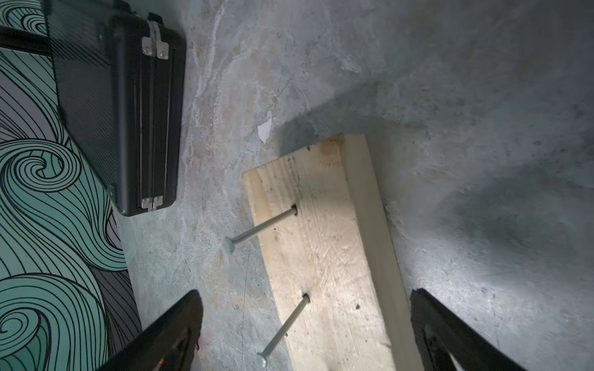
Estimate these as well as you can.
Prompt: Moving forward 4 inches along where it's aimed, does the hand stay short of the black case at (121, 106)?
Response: yes

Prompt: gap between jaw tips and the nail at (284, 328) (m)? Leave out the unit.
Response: 0.037

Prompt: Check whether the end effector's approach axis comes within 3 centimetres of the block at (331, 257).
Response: yes

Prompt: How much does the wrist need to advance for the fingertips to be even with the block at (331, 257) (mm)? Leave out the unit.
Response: 22

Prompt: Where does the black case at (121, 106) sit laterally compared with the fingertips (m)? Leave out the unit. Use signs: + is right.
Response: -0.184

